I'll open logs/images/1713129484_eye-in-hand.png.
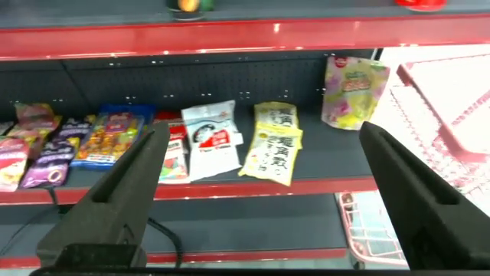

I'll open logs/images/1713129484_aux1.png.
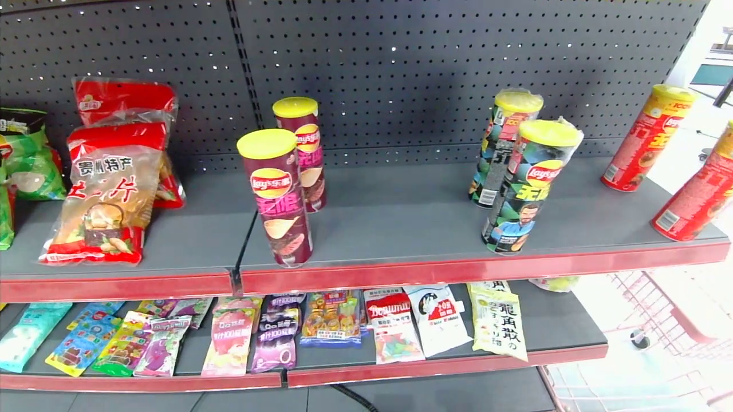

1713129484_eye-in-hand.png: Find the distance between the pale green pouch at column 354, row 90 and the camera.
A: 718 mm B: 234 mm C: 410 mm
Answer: A
